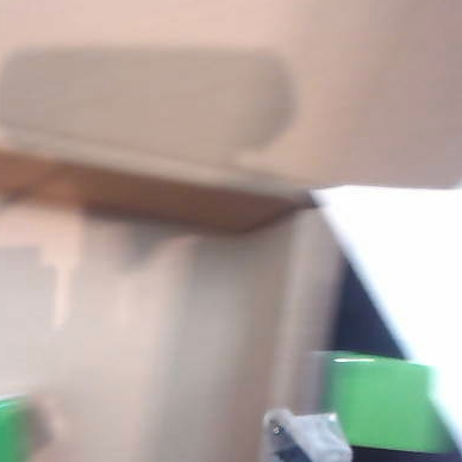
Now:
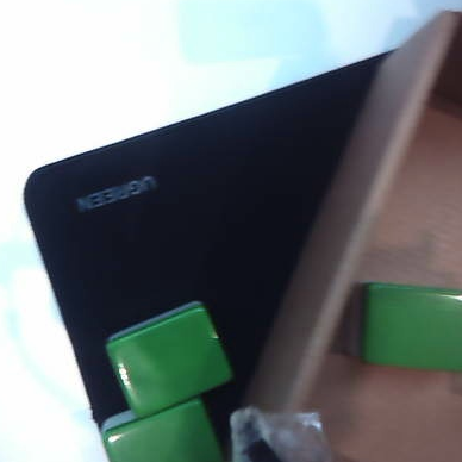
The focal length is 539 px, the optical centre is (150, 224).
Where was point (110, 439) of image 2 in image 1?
out of view
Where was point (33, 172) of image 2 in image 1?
out of view
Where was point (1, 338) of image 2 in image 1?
out of view
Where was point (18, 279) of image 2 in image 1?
out of view
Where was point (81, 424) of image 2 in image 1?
out of view
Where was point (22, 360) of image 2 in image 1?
out of view
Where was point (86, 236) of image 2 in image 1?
out of view
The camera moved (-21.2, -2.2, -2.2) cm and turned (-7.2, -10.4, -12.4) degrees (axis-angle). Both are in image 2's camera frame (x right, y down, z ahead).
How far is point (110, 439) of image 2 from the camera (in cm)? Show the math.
Same point in image 1: out of view, so can't triangulate
Estimated depth ≈ 21.6 cm
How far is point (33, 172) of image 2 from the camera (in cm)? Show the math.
Same point in image 1: out of view, so can't triangulate
Estimated depth ≈ 24.2 cm
